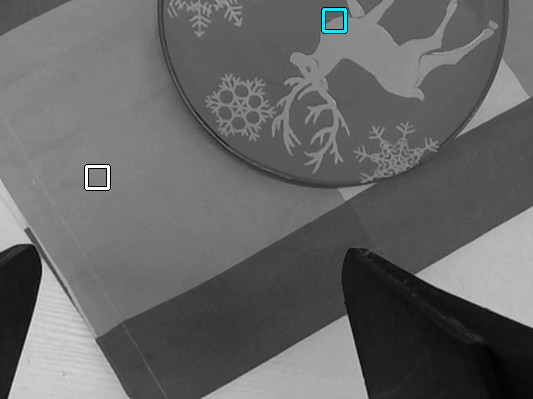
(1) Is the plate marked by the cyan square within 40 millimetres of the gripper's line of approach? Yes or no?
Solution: no
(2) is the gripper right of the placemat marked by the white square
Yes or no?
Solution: yes
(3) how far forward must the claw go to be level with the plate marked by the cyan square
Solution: about 209 millimetres
